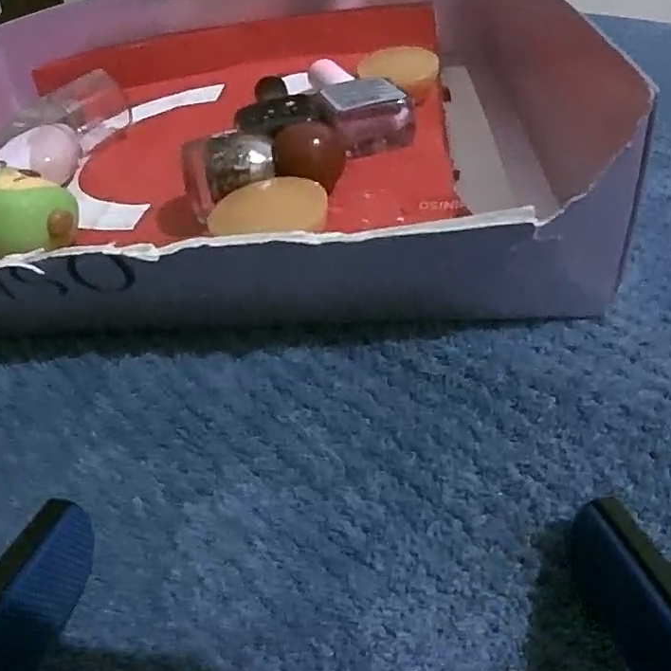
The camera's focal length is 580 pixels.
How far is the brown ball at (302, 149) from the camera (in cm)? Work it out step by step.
Actual size ≈ 2.6 cm
Edges: (274, 139), (345, 164)
Apparent size = √((345 − 274)² + (164 − 139)²) = 75 px
Distance from the camera = focal length × actual size ÷ apparent size = 580 × 2.6 ÷ 75 = 20.1 cm
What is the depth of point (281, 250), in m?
0.130
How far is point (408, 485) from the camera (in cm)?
12.5
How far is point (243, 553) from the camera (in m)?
0.118
